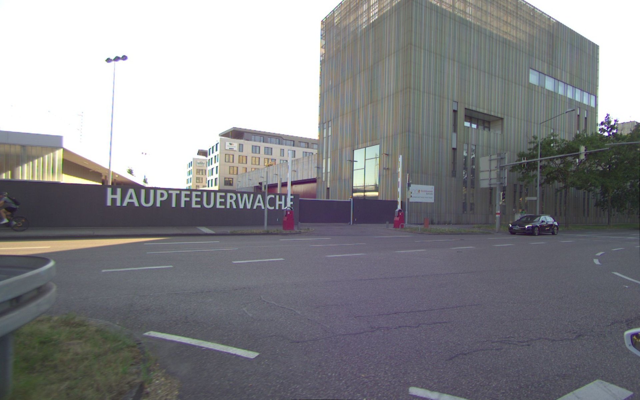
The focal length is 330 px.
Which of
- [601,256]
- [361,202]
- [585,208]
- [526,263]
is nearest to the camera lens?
[526,263]

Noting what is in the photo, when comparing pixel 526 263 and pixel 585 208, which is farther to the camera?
pixel 585 208

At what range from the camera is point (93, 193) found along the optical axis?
62.5ft

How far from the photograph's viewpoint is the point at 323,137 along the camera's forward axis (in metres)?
45.3

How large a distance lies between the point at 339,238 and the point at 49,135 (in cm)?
1678

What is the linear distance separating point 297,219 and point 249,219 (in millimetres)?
4305

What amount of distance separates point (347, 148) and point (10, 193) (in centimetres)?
3057

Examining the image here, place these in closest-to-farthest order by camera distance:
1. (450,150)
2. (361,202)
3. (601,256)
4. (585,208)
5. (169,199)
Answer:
(601,256) < (169,199) < (361,202) < (450,150) < (585,208)

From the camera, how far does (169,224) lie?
20889 millimetres

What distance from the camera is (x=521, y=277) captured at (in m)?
7.25

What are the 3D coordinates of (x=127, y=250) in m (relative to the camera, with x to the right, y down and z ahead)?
(-6.30, 1.50, 10.58)

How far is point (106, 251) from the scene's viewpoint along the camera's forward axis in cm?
1020

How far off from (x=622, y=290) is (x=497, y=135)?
37376 mm

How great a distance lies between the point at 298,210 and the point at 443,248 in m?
15.4

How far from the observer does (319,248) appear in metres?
12.3

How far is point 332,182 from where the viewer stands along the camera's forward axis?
42.8 metres

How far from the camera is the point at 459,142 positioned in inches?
1405

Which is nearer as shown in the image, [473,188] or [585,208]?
[473,188]

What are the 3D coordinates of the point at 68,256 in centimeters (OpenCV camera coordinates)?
(-712, 147, 920)

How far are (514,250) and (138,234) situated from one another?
16.9 m

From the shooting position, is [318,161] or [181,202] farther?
[318,161]

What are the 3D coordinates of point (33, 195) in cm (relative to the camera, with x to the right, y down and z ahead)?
(-1560, -37, 1773)

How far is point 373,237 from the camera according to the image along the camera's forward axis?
17.3 meters
